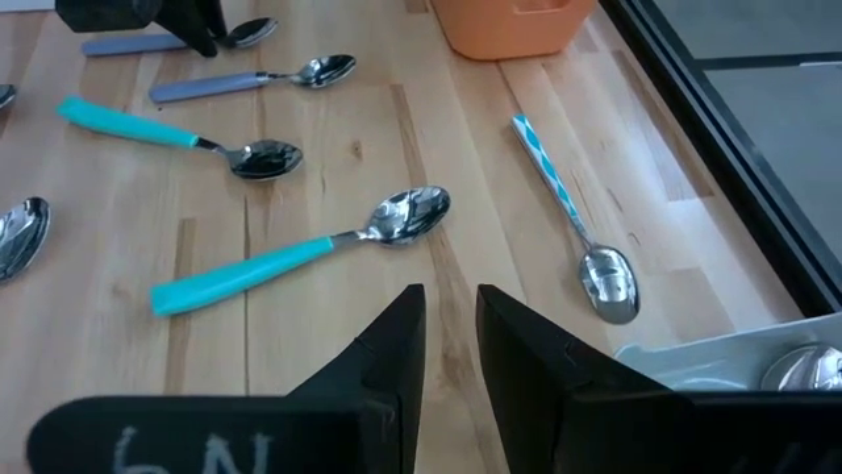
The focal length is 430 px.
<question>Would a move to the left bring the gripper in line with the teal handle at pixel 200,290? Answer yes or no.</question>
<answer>Yes.</answer>
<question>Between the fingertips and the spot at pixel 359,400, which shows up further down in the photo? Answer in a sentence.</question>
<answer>The spot at pixel 359,400 is further down in the photo.</answer>
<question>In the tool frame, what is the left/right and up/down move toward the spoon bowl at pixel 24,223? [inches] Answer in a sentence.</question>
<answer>Go 10.1 inches to the left and 1.2 inches down.</answer>
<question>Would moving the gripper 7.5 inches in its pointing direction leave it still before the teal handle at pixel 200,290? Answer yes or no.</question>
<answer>No.</answer>
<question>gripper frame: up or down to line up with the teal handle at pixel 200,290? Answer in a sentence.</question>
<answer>Go down.</answer>
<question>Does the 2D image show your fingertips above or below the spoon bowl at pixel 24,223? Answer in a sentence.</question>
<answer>In the 2D image, the fingertips are below the spoon bowl at pixel 24,223.</answer>
